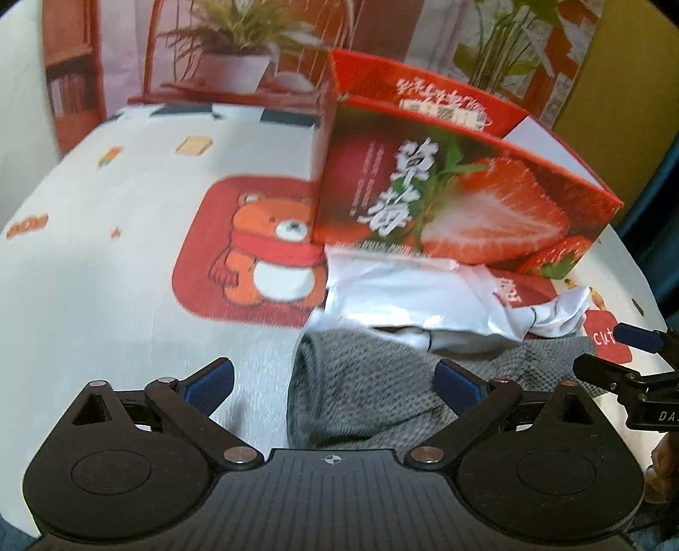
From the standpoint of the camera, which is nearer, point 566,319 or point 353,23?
point 566,319

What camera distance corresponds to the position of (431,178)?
0.703 feet

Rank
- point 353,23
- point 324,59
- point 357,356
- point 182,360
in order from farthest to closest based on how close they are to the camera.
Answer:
point 324,59, point 353,23, point 182,360, point 357,356

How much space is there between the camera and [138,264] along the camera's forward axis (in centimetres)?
21.8

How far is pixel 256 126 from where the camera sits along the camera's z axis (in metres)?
0.400

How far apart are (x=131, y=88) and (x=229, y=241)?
583 millimetres

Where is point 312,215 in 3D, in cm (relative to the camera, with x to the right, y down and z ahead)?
(-1.7, -5.8, 25.6)

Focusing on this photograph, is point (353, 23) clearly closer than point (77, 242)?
No

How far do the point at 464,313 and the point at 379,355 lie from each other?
0.289ft

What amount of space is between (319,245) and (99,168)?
11.55 inches

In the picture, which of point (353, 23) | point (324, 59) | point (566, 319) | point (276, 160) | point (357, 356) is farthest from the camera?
point (324, 59)

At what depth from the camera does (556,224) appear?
0.801 ft

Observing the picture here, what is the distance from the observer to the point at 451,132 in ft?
0.607

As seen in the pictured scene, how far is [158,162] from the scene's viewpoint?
30.8cm

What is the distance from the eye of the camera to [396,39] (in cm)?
46.0

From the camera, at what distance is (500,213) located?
0.782 feet

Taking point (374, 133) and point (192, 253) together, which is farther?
point (192, 253)

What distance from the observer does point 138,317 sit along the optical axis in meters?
0.192

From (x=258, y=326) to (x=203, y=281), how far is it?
56 mm

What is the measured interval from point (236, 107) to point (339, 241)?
35.2cm

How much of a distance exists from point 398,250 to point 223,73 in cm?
53.5

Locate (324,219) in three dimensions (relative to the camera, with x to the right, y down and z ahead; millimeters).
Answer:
(-8, -52, 246)

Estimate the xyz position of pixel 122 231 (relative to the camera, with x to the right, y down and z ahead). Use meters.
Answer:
(-0.187, -0.049, 0.235)
